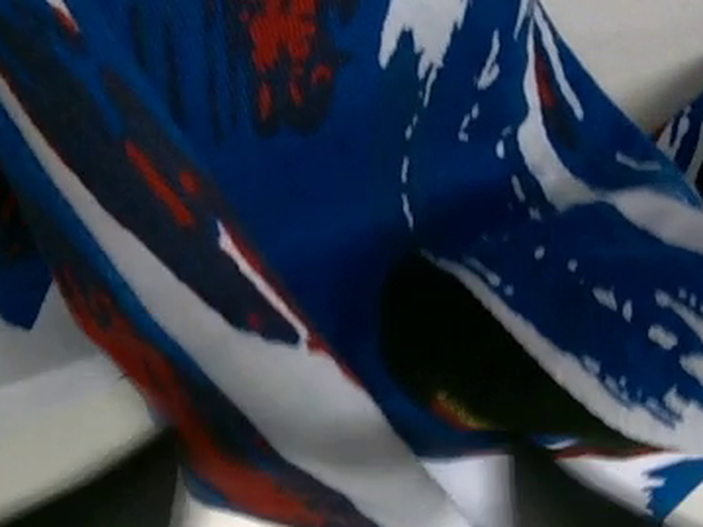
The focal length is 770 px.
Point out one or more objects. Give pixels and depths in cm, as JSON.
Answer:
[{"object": "trousers", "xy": [328, 169], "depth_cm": 16.7}]

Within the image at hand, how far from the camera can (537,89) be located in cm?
17.9

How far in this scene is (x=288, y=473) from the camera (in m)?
0.138

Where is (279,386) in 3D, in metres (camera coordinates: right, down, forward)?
(-0.012, 0.021, 0.129)

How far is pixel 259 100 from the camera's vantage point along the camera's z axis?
0.513ft

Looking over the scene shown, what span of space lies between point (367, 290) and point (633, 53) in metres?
0.091

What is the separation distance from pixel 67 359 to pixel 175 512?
0.058m

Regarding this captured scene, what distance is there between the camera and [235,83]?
0.153m

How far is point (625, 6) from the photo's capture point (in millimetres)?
189

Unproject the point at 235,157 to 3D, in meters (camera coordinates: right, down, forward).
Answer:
(-0.023, -0.021, 0.159)

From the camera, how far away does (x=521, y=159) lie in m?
0.180

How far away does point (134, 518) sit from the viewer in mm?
101

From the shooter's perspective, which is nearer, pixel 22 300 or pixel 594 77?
pixel 22 300

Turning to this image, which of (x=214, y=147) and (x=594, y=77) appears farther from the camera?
(x=594, y=77)

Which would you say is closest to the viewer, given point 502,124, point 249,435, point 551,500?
point 551,500

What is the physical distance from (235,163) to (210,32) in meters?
0.025

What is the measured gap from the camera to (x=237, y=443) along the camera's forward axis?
5.32 inches

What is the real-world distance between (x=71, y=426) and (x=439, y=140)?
0.352 feet
